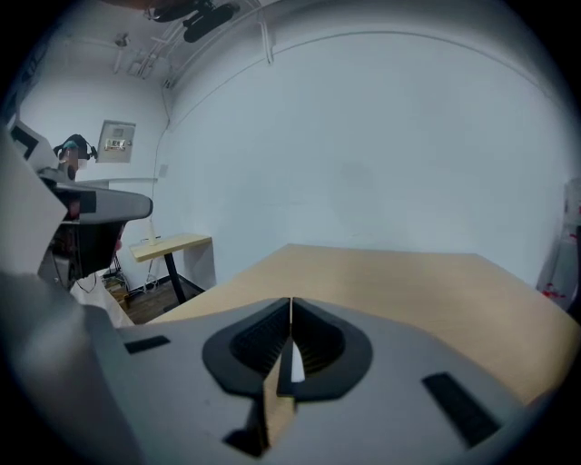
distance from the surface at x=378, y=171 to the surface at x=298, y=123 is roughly 0.415 m
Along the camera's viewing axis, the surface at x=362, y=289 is 0.273 m out.
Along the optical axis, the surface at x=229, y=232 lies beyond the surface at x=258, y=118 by 0.229 m.
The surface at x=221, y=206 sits 0.831 m from the camera.
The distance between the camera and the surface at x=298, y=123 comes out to 0.536 m.
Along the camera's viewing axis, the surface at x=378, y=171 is 0.448 m out.
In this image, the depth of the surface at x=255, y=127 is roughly 0.627 m.
